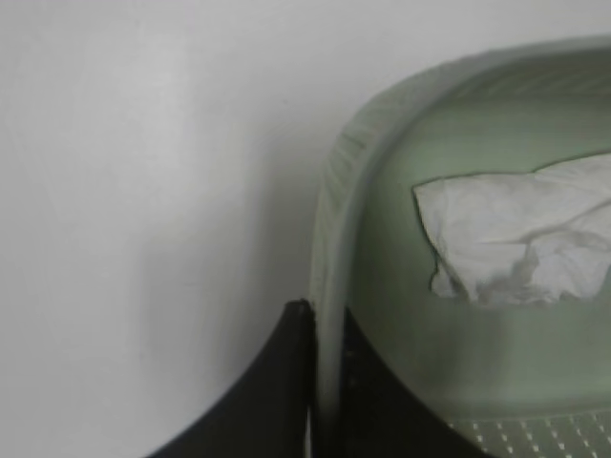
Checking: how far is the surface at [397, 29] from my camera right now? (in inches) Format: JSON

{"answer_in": 7.5}

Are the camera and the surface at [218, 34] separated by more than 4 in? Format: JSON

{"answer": true}

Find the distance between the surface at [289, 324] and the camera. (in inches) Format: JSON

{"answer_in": 4.0}

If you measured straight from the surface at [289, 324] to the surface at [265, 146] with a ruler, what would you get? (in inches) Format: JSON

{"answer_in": 4.1}

